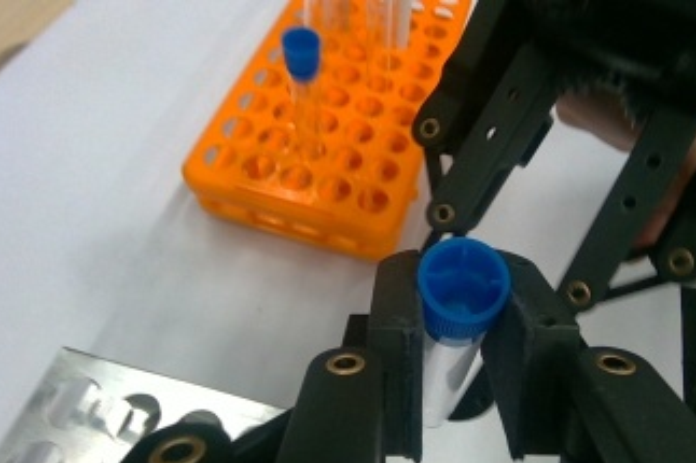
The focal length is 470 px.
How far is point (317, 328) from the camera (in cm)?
27.1
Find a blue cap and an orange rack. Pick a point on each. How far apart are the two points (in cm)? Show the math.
Blue cap: pixel (464, 276), depth ~ 8.1 cm
Orange rack: pixel (330, 201), depth ~ 25.5 cm
Offset in the image plane ~ 6.3 cm
Depth offset = 25.5 - 8.1 = 17.4 cm
Straight-line distance = sqrt(offset in the image plane**2 + depth offset**2) = sqrt(6.3**2 + 17.4**2) = 18.5 cm
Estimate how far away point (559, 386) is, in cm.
7.9
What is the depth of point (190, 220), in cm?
29.3
